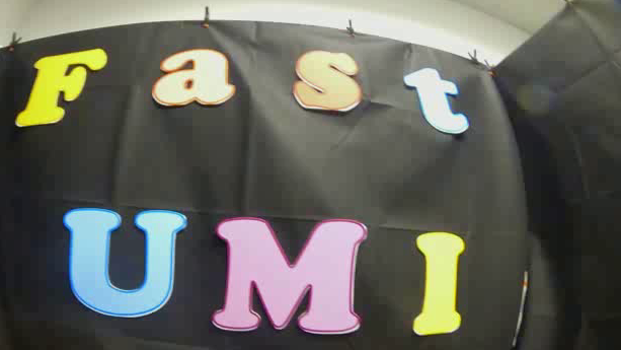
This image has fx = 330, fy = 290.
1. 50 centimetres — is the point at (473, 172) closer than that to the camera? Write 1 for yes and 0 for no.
0
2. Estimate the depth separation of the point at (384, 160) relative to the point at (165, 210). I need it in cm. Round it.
16 centimetres
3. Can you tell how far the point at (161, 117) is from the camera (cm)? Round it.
84 centimetres
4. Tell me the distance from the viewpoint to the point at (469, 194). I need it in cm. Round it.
94 centimetres
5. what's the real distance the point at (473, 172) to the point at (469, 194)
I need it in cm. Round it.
8 centimetres
